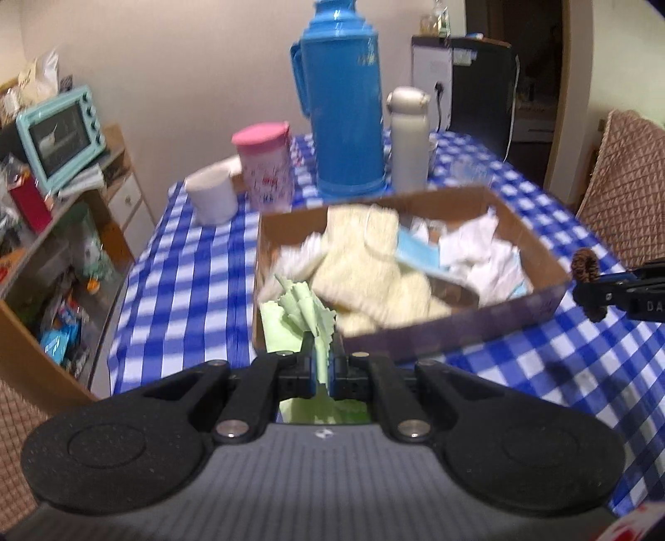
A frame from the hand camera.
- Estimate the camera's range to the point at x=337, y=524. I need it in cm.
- 3.5 cm
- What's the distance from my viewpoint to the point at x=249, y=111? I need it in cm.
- 107.5 cm
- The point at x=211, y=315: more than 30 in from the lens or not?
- no
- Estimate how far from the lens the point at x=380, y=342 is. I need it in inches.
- 10.2 in
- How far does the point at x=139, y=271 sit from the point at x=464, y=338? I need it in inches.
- 19.2 in
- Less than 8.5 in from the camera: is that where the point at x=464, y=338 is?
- no
